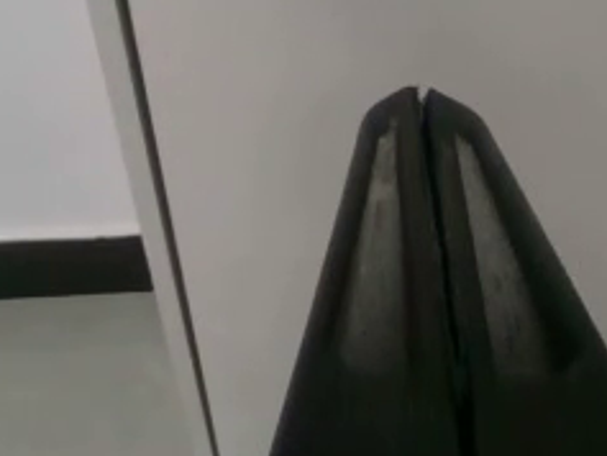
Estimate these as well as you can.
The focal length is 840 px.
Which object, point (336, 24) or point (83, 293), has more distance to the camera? point (83, 293)
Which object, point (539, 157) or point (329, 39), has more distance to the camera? point (539, 157)
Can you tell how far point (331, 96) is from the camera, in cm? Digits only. 31.4
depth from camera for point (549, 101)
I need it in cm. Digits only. 32.3
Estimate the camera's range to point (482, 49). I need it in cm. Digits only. 30.2
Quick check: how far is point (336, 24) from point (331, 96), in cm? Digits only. 3.2
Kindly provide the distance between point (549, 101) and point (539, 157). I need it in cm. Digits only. 3.0
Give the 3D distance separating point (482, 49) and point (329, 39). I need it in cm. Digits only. 5.8
